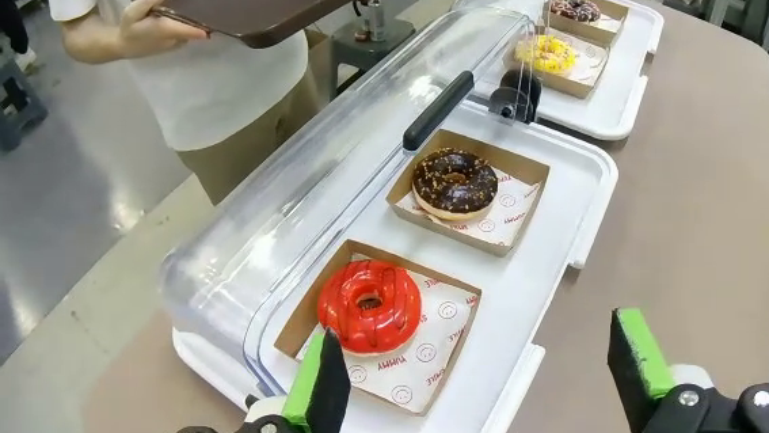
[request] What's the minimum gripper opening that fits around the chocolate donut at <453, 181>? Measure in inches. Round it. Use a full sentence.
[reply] Width-wise, the chocolate donut at <453, 181> comes in at 4 inches.
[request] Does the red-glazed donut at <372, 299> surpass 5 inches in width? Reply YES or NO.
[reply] NO
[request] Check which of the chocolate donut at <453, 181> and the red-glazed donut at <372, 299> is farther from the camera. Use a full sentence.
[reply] Between the chocolate donut at <453, 181> and the red-glazed donut at <372, 299>, the object deeper in the scene is the chocolate donut.
